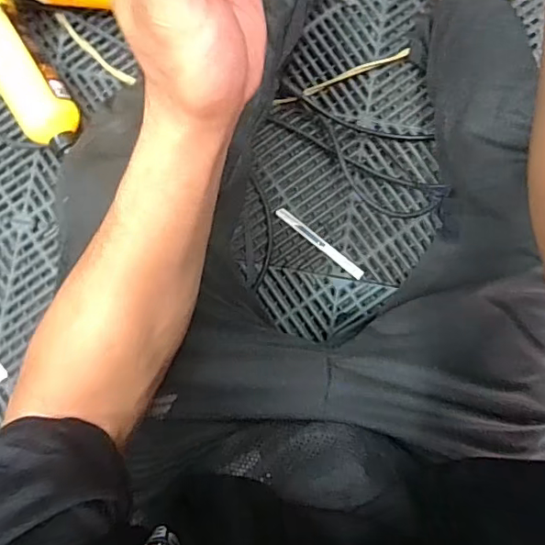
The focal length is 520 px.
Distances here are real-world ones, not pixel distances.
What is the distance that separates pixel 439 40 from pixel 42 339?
1.672 feet

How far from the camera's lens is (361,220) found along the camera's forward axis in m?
0.632

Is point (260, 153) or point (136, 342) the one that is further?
point (260, 153)

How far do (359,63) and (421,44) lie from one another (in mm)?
79

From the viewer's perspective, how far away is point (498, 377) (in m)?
0.447

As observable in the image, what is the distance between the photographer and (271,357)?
0.463 m

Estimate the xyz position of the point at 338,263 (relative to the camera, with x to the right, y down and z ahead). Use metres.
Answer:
(0.080, -0.011, 0.622)

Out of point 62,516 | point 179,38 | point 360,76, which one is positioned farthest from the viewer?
point 360,76

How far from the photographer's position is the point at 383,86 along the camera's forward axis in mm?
629

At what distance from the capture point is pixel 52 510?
0.267 meters

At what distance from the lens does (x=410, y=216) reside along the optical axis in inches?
24.60

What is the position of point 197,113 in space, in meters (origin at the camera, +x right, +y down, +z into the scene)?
(-0.033, -0.072, 0.235)

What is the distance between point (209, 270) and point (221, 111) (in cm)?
23.1

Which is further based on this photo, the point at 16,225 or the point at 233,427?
the point at 16,225

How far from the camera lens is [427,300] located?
0.489 metres

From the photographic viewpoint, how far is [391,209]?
0.629 meters

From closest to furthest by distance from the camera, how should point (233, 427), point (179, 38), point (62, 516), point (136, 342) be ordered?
1. point (179, 38)
2. point (62, 516)
3. point (136, 342)
4. point (233, 427)

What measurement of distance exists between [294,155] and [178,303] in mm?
363

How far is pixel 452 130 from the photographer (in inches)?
21.45

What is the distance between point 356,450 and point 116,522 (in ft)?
0.656

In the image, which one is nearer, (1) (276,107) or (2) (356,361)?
(2) (356,361)

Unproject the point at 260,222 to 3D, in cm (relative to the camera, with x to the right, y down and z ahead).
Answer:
(-1.4, -6.2, 63.7)

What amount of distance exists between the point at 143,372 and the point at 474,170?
37.8 centimetres
